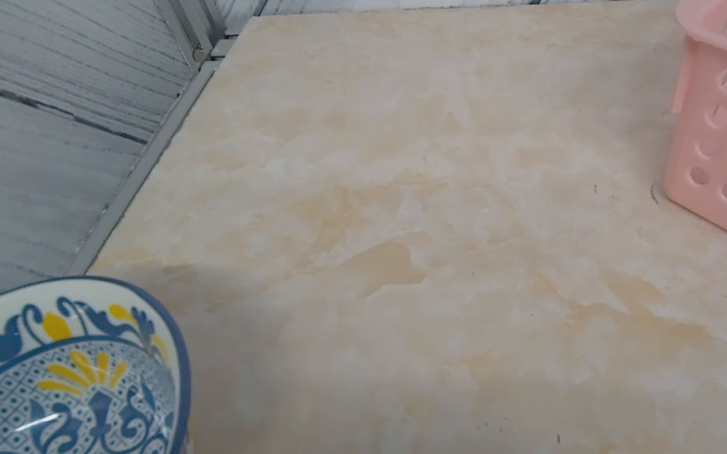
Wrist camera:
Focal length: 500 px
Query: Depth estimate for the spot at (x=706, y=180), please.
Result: 19.3 cm
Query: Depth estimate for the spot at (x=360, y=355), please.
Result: 20.3 cm
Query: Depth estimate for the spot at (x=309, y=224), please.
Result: 25.6 cm
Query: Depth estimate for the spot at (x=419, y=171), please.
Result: 26.3 cm
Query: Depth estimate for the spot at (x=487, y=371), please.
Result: 18.6 cm
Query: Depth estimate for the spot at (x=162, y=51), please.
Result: 42.7 cm
